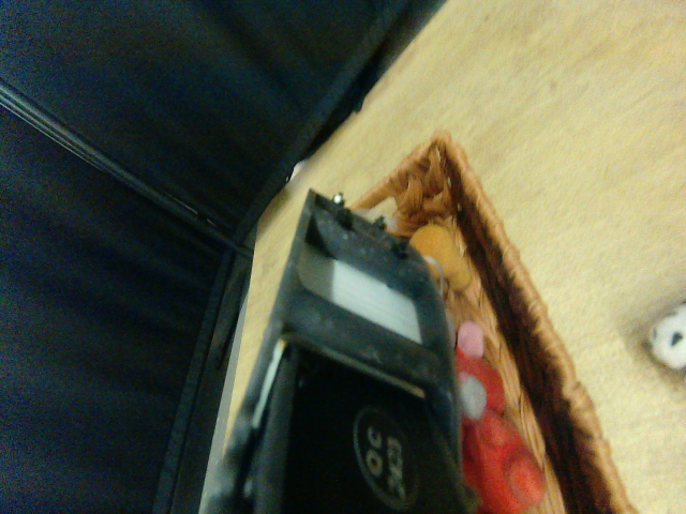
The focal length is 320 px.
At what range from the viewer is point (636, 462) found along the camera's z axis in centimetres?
14.2

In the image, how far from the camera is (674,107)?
0.174 meters

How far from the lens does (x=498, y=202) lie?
0.768 ft

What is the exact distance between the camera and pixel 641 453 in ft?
0.464

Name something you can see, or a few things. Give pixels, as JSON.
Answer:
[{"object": "basket", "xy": [504, 278]}, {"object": "orange toy", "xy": [442, 250]}, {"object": "black-and-white spotted toy", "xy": [672, 341]}]

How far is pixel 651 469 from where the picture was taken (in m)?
0.137

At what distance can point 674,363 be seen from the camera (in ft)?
0.465

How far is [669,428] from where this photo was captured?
0.137 meters
